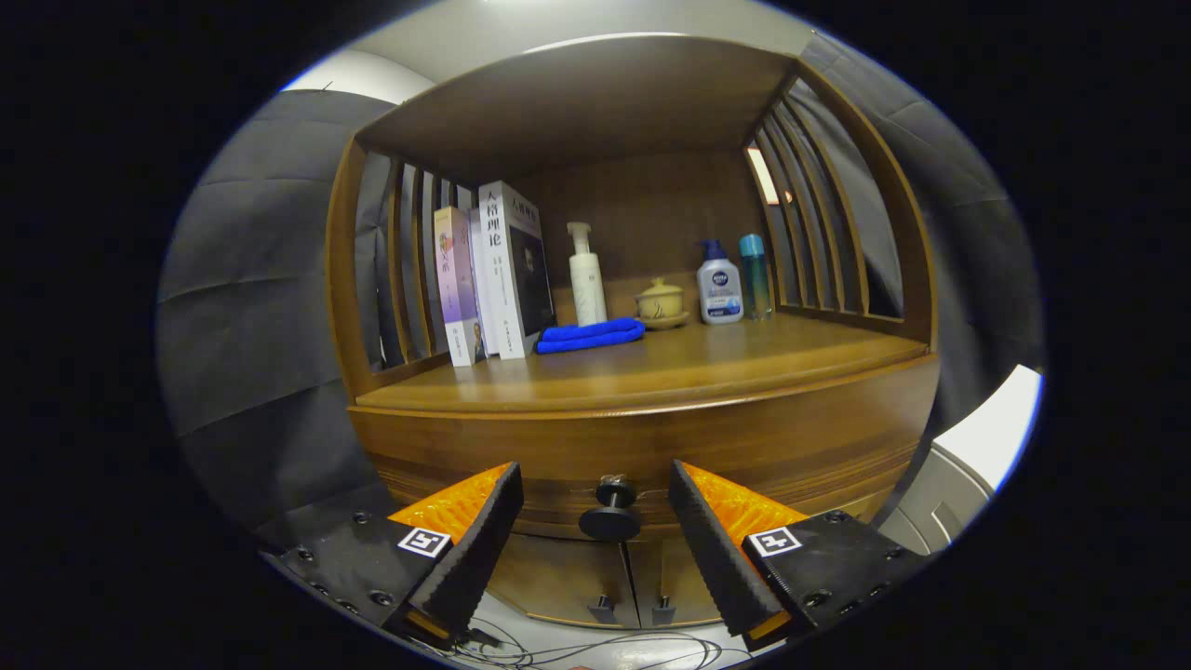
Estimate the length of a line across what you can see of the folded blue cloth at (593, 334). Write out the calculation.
Actual size ≈ 13.7 cm
Edges: (538, 342), (644, 328)
Size in pixels = √((644 - 538)² + (342 - 328)²) = 107 px
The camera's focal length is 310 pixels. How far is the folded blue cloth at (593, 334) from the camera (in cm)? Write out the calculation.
Distance from the camera = focal length × actual size / size in pixels = 310 × 13.7 / 107 = 39.7 cm
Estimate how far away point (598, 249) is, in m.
0.523
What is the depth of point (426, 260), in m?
0.412
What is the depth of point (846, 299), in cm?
26.9
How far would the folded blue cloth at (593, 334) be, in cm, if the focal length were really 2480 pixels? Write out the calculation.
Distance from the camera = focal length × actual size / size in pixels = 2480 × 13.7 / 107 = 317.5 cm
